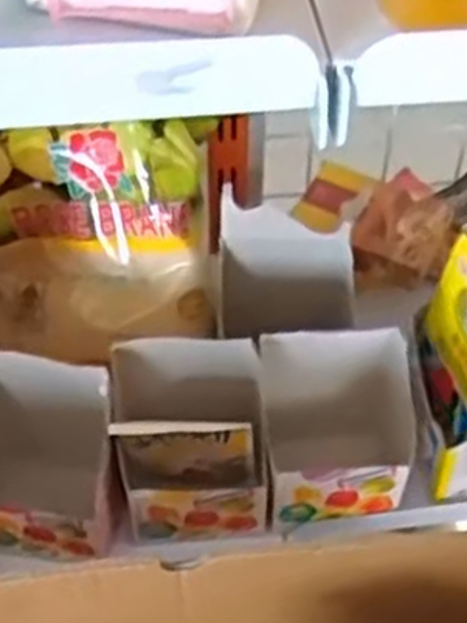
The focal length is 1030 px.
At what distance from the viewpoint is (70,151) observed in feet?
2.158

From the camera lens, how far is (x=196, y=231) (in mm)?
663

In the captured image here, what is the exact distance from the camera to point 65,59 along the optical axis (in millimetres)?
378

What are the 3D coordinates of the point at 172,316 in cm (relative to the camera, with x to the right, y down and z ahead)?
(-3.8, 0.4, 66.9)

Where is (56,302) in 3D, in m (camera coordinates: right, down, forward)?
(-0.112, -0.004, 0.681)

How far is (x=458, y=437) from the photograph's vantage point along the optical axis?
0.631m

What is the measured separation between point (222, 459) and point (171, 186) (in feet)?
0.559

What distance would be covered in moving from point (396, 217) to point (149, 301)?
204 millimetres

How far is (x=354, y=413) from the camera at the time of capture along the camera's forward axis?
66.4 cm

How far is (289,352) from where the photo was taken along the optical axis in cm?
61.7

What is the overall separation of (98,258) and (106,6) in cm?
29.8

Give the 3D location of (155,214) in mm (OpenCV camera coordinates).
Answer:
(-47, -58, 651)

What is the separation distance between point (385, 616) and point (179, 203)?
280 millimetres

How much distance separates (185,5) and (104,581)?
253mm

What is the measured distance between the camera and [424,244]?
0.739 metres

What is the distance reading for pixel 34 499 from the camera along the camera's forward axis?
0.691 m

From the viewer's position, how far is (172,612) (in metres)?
0.502
